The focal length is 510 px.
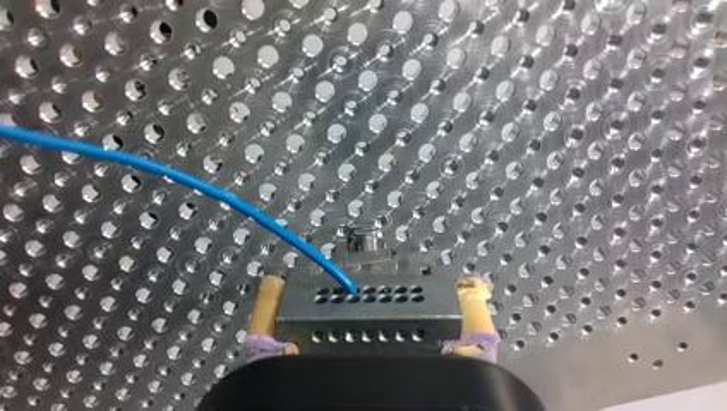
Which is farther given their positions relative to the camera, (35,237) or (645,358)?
(645,358)

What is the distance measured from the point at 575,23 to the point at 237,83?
14.9cm

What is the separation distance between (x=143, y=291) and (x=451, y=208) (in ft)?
0.548

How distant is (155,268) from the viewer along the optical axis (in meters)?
0.264

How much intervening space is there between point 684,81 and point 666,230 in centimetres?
7.9

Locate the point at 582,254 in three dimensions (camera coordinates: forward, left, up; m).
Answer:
(0.277, -0.116, -0.018)

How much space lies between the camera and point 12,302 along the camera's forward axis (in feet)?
0.880

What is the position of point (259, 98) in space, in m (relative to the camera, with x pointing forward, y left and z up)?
(0.230, 0.047, 0.054)

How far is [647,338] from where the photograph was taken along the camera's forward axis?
0.996 ft

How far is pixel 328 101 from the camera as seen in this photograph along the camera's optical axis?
0.764ft

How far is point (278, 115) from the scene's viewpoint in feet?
0.768

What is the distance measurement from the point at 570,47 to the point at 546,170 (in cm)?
5.8

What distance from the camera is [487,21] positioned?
22.2 centimetres

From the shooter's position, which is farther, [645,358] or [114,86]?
[645,358]

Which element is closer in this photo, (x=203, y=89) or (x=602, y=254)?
(x=203, y=89)

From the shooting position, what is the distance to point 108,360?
0.288m

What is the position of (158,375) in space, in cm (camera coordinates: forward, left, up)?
(29.5, 11.8, -8.9)

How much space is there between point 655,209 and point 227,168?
218 mm

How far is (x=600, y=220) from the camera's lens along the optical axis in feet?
0.883

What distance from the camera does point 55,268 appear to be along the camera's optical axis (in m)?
0.261

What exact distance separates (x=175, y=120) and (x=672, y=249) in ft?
0.859
